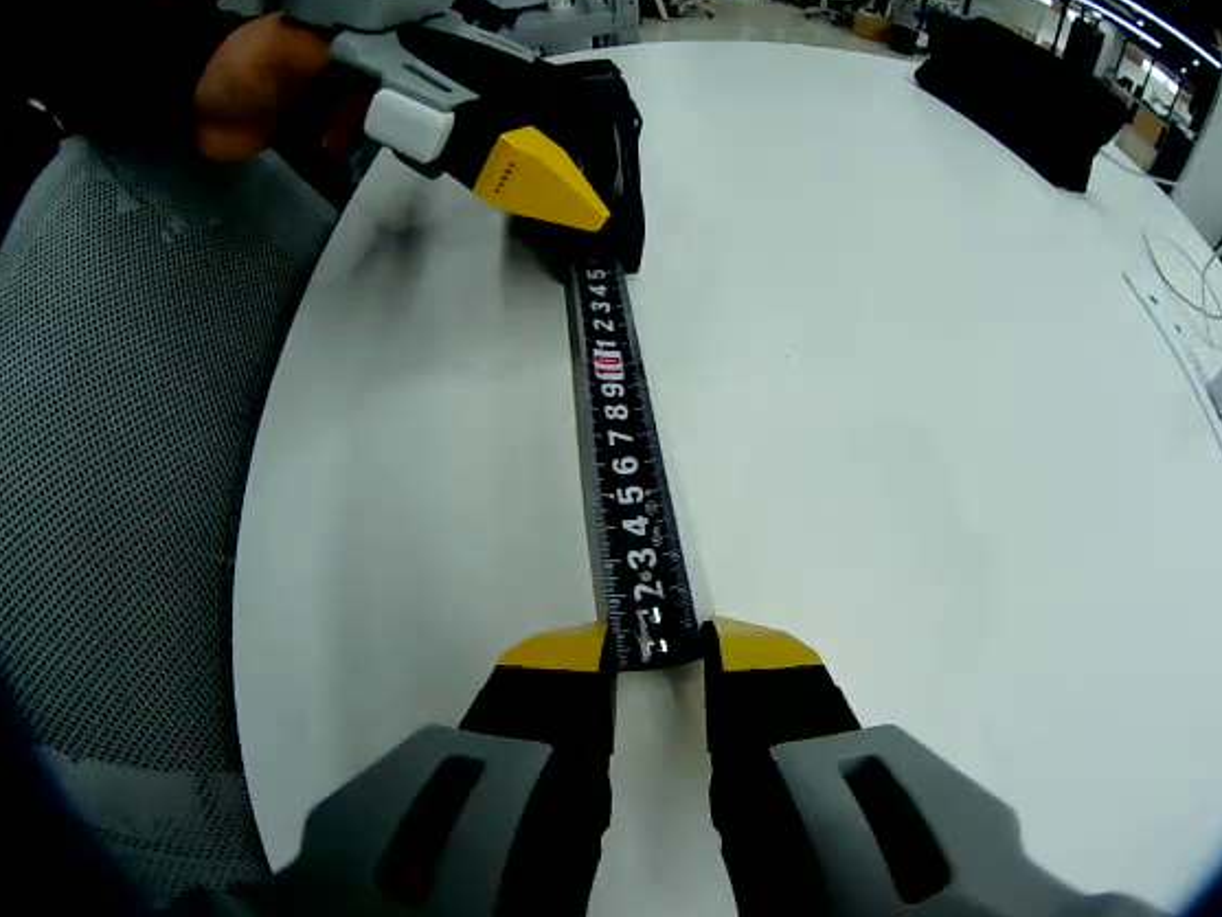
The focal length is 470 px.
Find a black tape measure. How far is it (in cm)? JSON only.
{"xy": [635, 540], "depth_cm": 12.5}
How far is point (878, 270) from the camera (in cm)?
20.1
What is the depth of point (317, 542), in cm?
14.0
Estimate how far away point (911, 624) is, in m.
0.119
